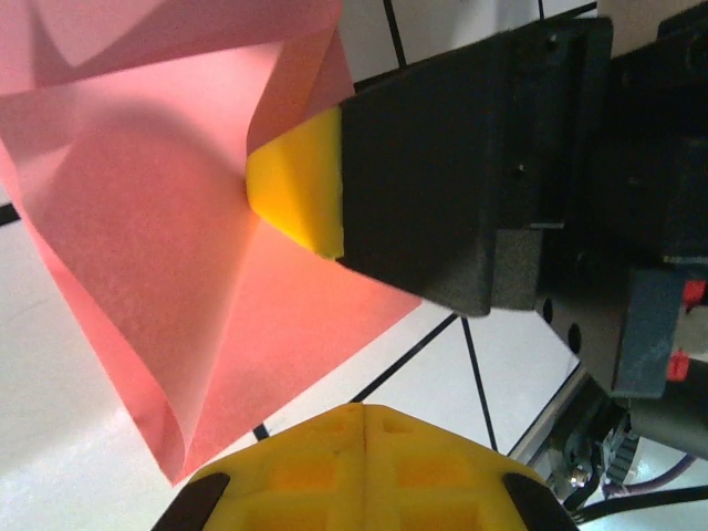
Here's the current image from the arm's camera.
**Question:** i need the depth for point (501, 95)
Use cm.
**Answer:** Roughly 8.6 cm.

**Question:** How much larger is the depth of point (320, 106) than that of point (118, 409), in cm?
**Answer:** Point (320, 106) sits 2.6 cm further back.

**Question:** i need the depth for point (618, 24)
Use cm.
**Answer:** That's 9.9 cm.

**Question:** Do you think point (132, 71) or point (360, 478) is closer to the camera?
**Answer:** That would be point (360, 478).

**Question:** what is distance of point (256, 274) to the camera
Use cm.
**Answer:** 12.8 cm.

